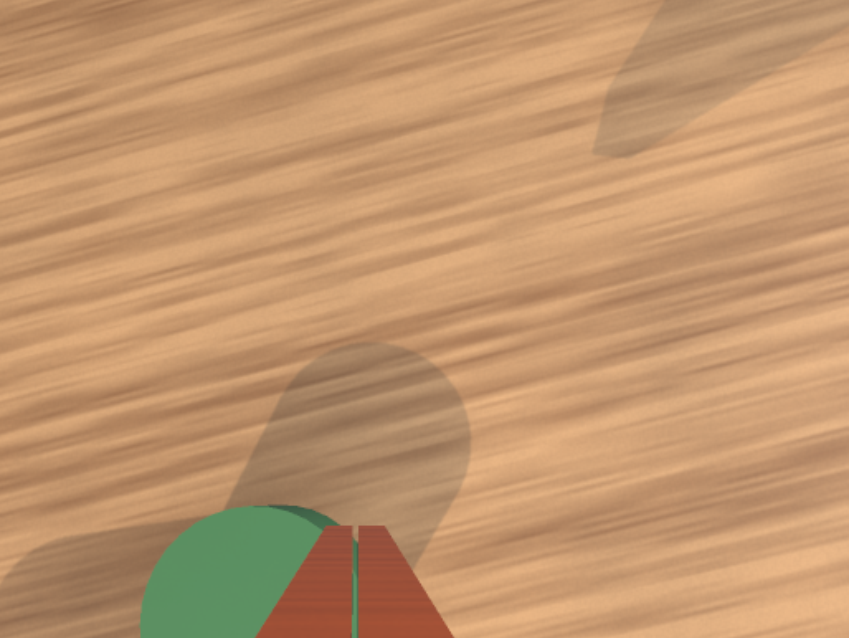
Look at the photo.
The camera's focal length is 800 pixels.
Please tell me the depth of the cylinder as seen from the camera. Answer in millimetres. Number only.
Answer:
156
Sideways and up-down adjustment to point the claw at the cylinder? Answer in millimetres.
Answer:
left: 26 and down: 30
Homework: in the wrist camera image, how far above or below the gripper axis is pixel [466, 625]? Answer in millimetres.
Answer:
down: 50
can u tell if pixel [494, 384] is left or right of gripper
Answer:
right
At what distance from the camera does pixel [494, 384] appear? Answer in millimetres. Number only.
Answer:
189
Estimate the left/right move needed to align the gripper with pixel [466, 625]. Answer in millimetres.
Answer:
right: 25
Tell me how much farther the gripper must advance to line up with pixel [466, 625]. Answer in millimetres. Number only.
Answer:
49
